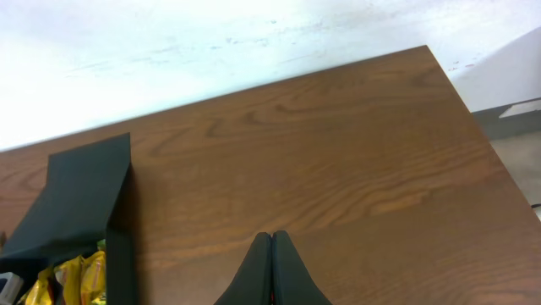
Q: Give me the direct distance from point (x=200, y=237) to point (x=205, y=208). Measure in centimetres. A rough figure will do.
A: about 6 centimetres
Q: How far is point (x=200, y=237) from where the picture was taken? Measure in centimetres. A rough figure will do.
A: about 53 centimetres
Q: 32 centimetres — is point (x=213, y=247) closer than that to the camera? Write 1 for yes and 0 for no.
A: 0
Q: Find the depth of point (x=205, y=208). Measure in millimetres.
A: about 555 millimetres
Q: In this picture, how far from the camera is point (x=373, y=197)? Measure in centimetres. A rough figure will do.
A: about 53 centimetres
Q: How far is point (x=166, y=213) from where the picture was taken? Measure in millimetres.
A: about 560 millimetres
